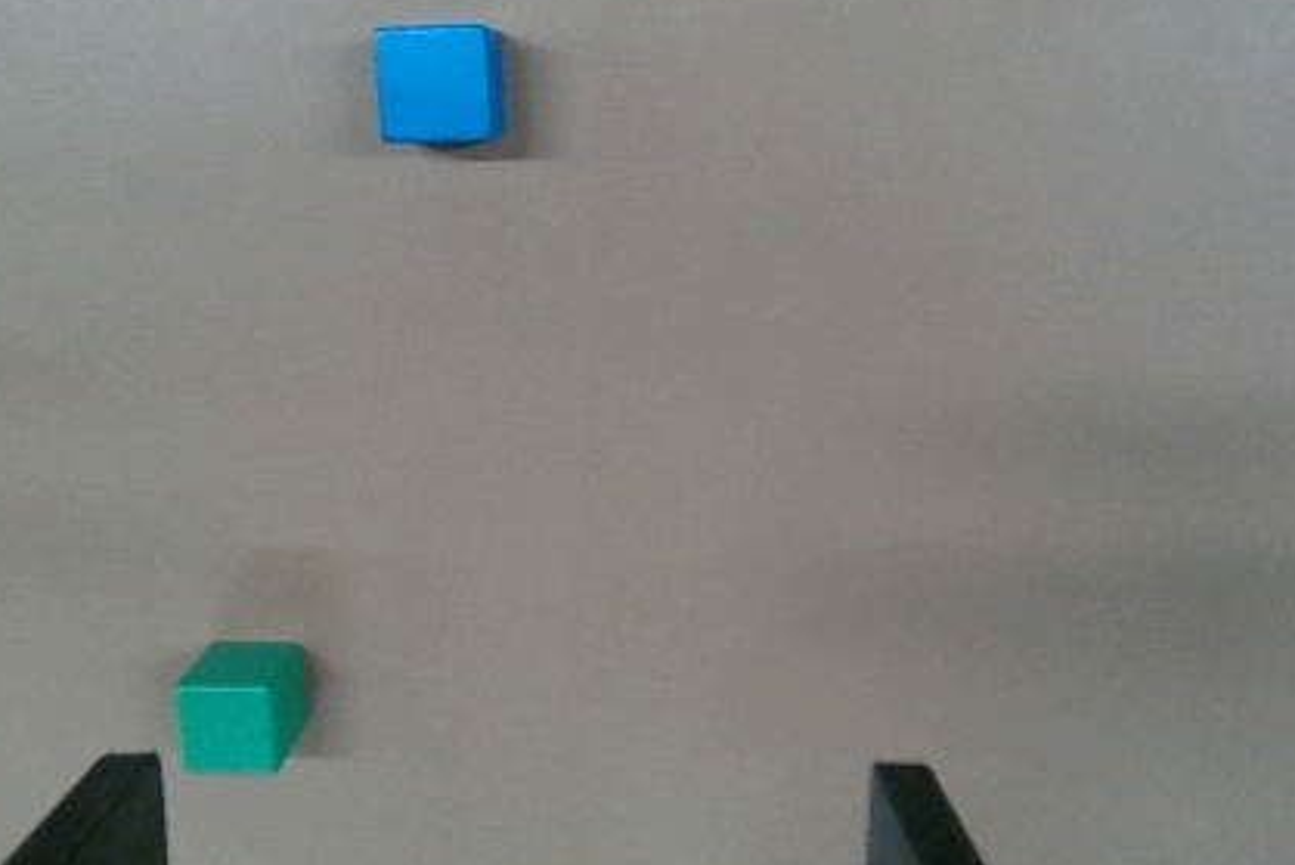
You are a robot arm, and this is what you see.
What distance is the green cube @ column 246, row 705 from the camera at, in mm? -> 600 millimetres.
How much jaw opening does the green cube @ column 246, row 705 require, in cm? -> 6.6 centimetres.
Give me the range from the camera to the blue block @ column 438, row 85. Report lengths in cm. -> 52.9 centimetres.
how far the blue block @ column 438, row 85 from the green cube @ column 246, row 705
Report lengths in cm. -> 32.2 centimetres.
